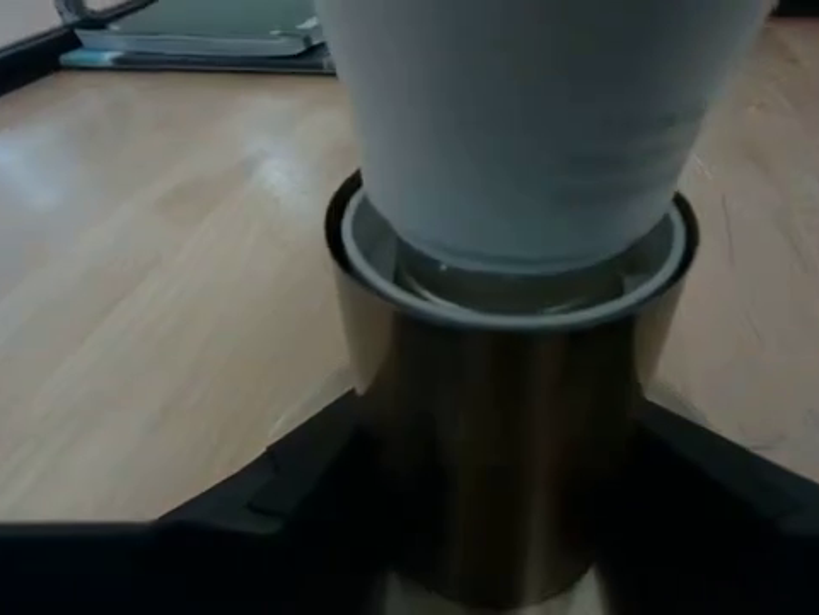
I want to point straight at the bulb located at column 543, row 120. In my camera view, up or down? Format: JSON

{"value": "up"}

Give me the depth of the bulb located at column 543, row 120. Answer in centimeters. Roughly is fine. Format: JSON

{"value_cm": 5}

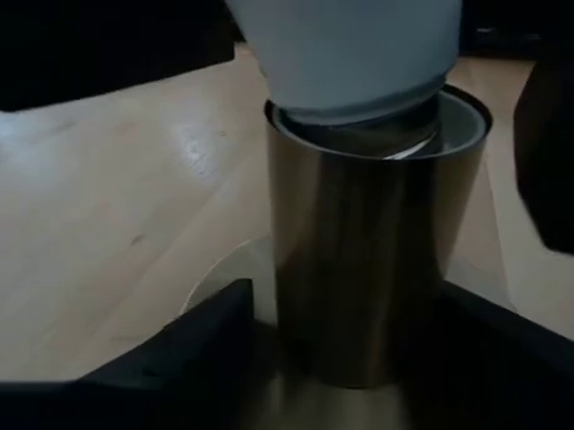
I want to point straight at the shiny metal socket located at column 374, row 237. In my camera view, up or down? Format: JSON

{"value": "up"}

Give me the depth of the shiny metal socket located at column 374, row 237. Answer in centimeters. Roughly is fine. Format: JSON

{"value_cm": 7}

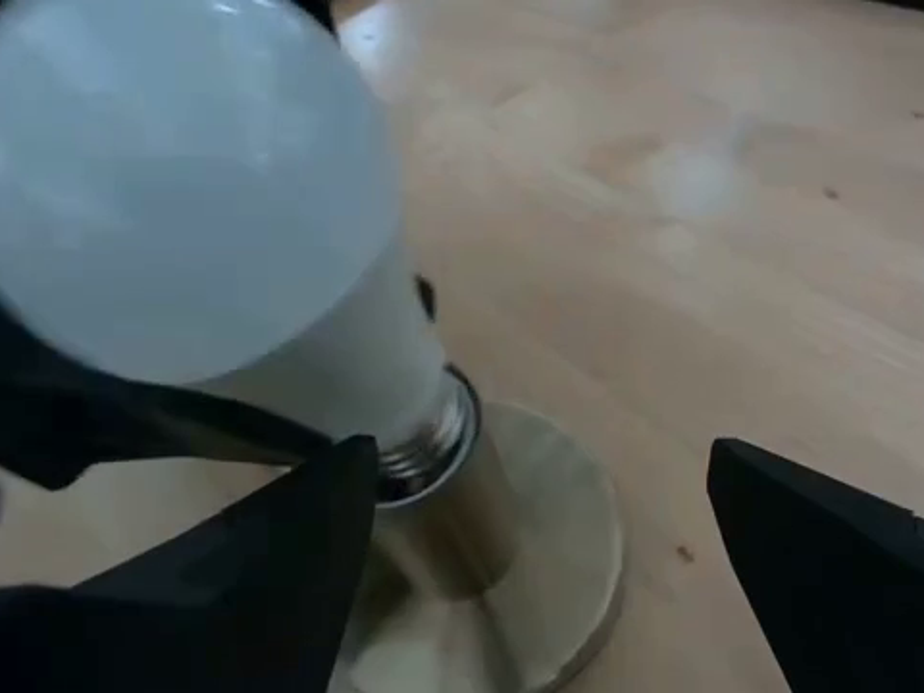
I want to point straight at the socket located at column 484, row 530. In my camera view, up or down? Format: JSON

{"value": "down"}

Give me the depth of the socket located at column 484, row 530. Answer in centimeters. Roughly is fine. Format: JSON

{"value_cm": 16}

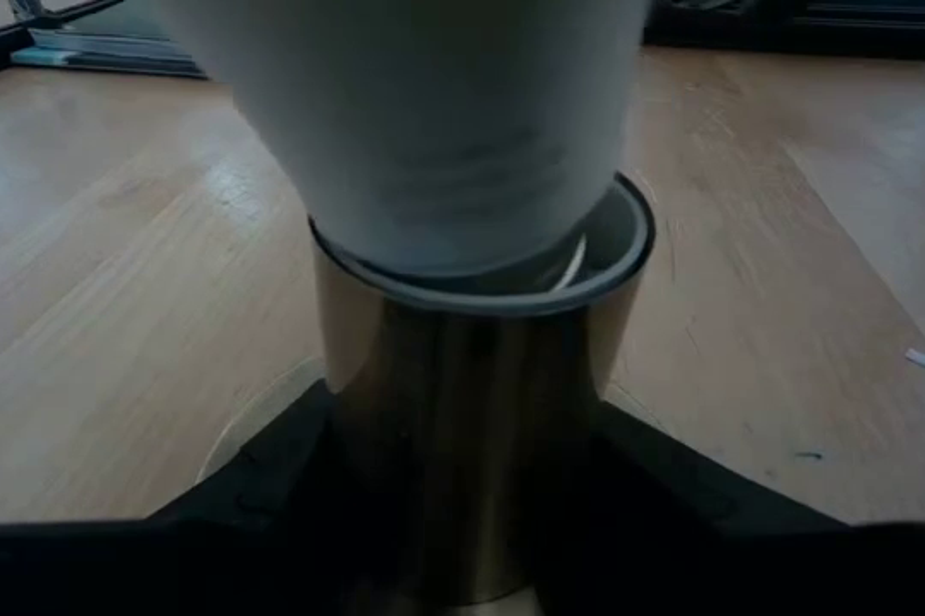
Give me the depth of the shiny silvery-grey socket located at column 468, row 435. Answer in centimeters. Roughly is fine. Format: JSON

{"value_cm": 7}

